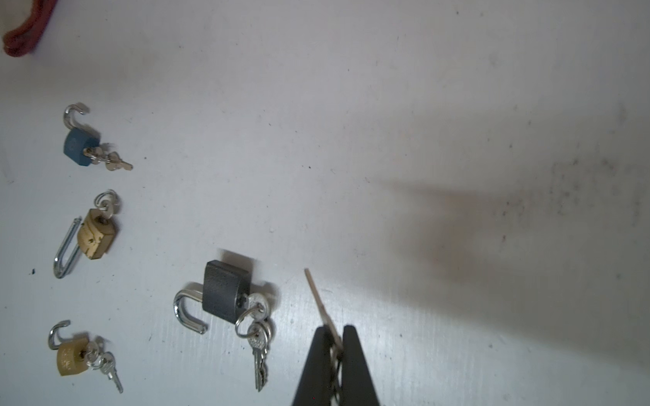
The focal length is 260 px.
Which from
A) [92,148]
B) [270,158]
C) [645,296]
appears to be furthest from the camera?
[92,148]

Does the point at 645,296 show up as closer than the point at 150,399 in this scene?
Yes

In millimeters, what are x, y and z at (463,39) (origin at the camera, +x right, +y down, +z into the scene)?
(71, -78, 127)

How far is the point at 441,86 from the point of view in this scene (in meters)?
0.130

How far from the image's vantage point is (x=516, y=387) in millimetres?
120

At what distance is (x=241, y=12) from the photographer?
0.582 ft

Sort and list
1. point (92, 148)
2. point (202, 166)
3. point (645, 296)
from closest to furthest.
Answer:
point (645, 296)
point (202, 166)
point (92, 148)

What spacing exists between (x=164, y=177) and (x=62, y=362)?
0.170m

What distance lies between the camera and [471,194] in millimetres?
126

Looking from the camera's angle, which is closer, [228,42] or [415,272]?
[415,272]

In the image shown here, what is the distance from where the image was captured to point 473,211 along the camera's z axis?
0.126m

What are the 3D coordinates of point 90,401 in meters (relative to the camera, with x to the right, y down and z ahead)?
(-0.196, 0.155, 0.234)

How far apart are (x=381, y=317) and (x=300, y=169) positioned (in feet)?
0.303

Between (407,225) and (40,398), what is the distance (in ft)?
1.204

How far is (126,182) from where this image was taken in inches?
8.62

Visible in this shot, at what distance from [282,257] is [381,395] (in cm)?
9.0

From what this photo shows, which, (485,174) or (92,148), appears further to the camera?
(92,148)

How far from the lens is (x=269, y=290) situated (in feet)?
0.554

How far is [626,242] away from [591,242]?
0.039ft

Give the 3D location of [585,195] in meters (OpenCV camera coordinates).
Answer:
(0.115, -0.003, 0.109)

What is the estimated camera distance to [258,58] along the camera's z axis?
0.172 metres

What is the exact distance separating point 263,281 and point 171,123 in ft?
0.436

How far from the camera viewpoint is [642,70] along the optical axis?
0.101m
